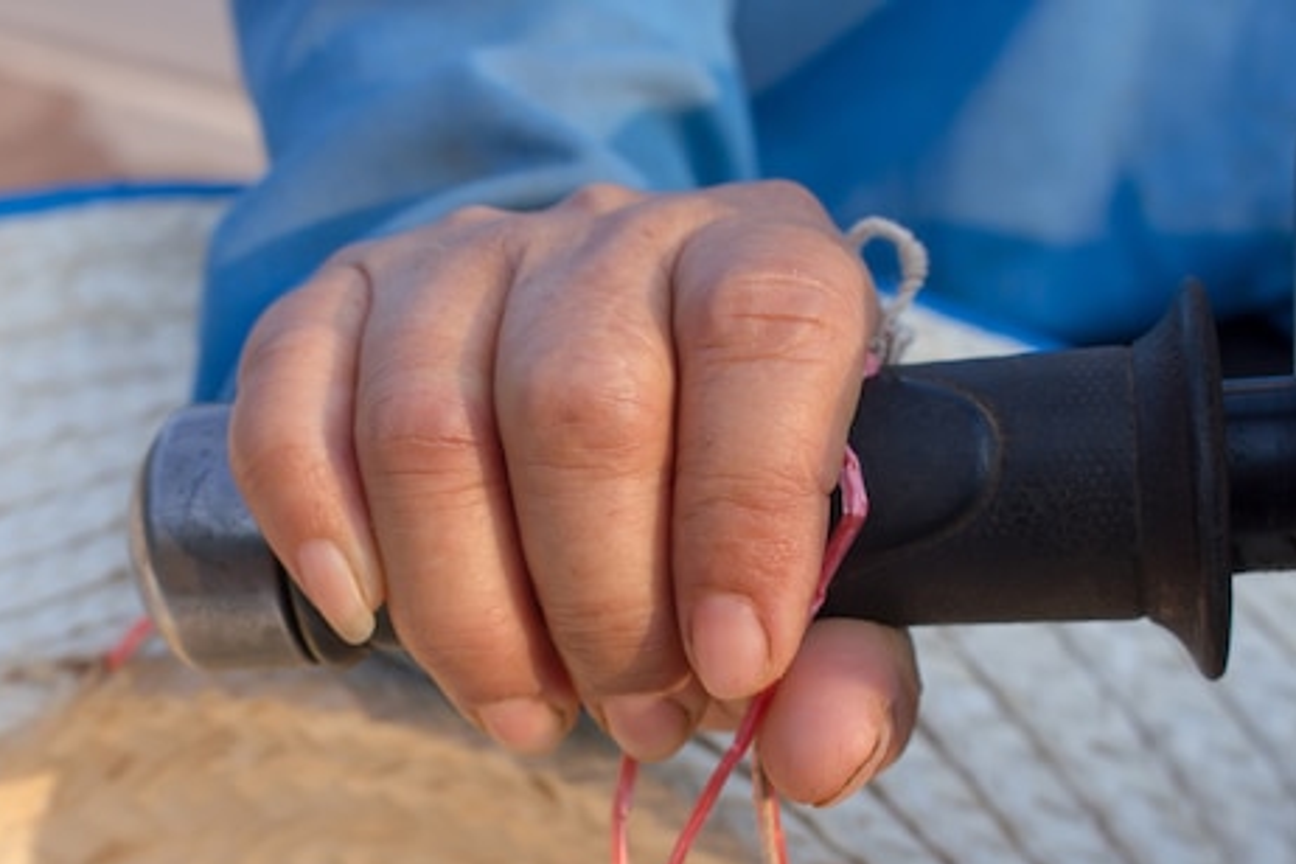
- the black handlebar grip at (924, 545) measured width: 0.030 meters
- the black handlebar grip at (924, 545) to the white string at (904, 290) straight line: 0.058 meters
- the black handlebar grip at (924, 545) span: 0.134 meters
